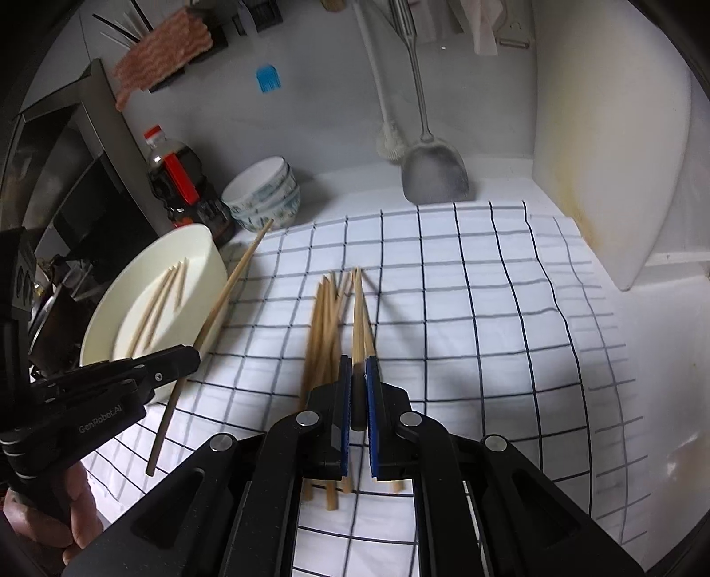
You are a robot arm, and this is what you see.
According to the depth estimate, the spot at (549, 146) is 28.7 cm from the camera.
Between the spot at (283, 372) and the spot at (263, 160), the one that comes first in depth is the spot at (283, 372).
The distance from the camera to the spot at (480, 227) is 30.2 cm.
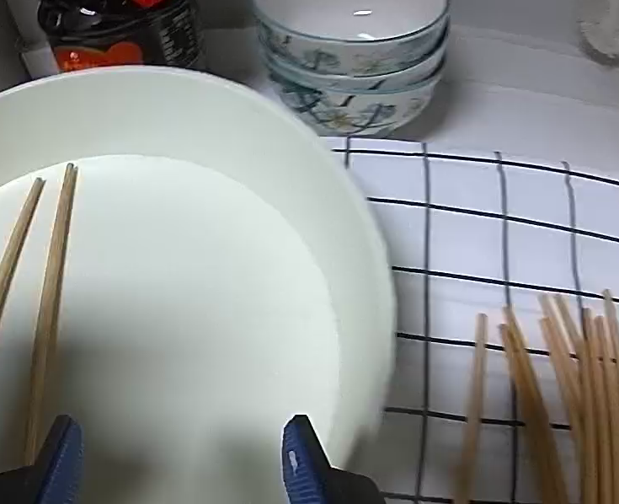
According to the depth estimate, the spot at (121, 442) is 19.1 cm from the camera.
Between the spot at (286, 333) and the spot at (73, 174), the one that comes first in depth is the spot at (286, 333).
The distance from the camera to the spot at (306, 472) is 9.7 cm.
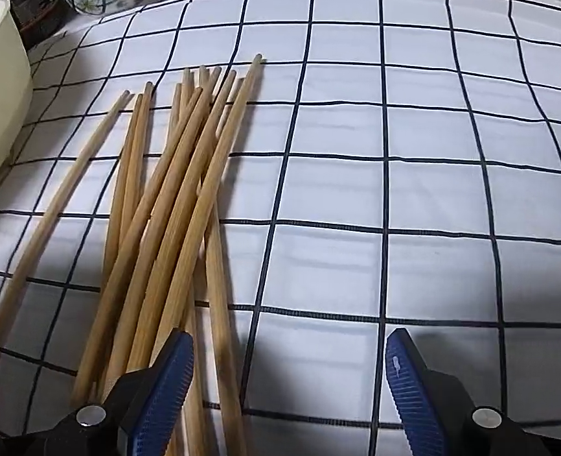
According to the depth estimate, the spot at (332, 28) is 24.0 cm from the camera.
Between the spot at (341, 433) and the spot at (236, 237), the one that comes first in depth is the spot at (341, 433).
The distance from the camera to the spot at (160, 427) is 8.5 cm.
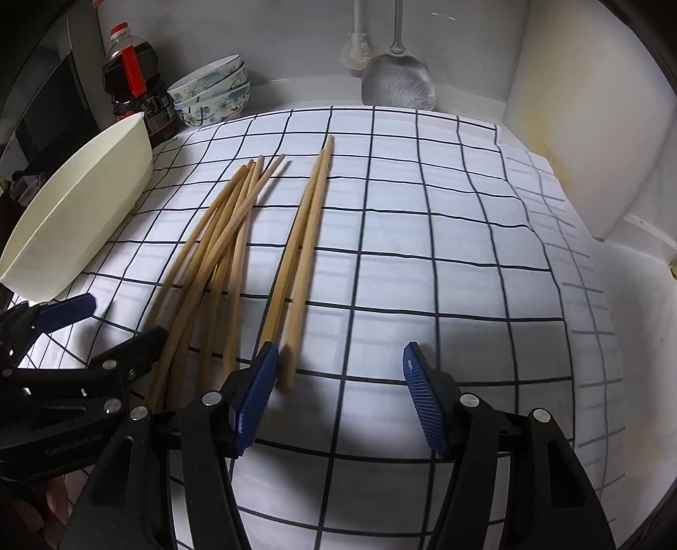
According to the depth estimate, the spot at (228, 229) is 17.0 cm from the camera.
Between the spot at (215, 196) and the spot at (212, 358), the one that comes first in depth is the spot at (212, 358).
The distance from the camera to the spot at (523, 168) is 20.8 cm.
